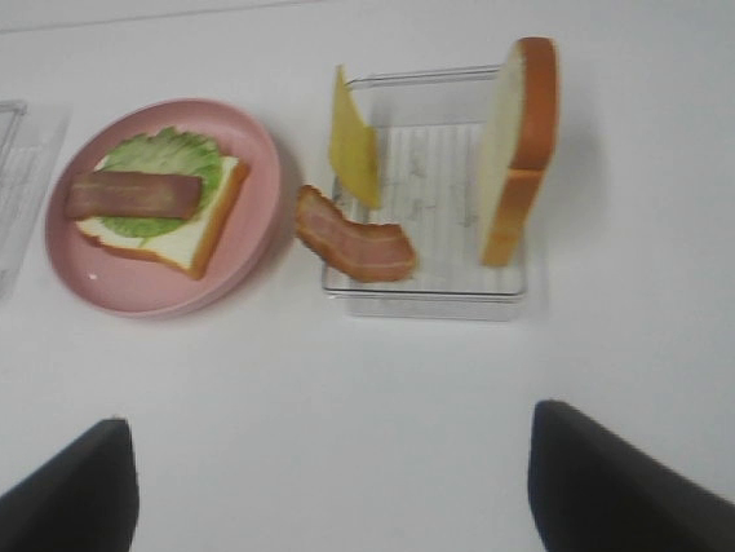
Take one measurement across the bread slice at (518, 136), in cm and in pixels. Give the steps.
Actual size ≈ 14.7 cm
Edge pixels: (491, 266), (540, 38)
Apparent size = √((540 − 491)² + (266 − 38)²) = 233 px
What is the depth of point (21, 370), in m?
0.514
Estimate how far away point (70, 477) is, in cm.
9.4
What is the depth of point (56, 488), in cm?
9.0
